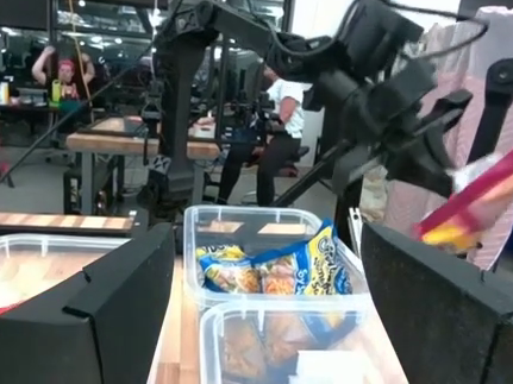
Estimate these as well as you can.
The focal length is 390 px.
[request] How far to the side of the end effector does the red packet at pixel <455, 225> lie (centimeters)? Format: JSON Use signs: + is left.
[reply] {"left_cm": -22.1}
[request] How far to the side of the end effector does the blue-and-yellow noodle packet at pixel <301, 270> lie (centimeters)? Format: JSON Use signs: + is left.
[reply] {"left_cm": -6.6}
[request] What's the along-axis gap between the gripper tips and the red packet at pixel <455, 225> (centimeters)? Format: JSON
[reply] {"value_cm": 26.1}
